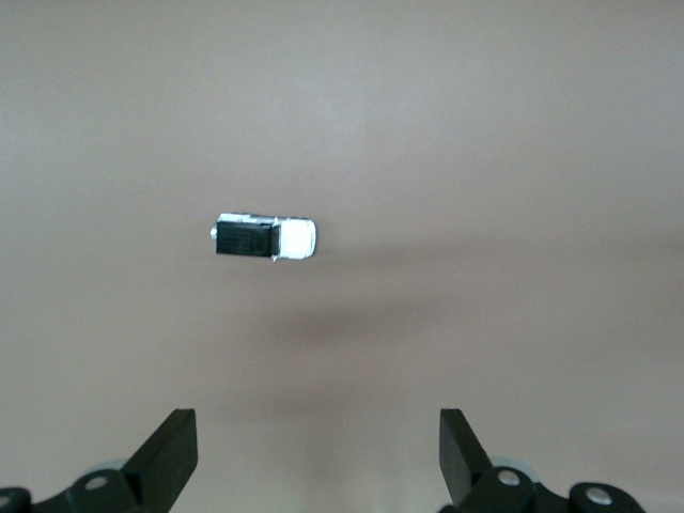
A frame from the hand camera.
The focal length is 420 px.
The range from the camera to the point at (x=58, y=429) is 0.634 meters.
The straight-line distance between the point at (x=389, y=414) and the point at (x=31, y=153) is 0.615 meters.
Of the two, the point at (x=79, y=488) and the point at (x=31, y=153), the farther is the point at (x=31, y=153).
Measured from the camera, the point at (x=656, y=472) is 0.644 meters away.
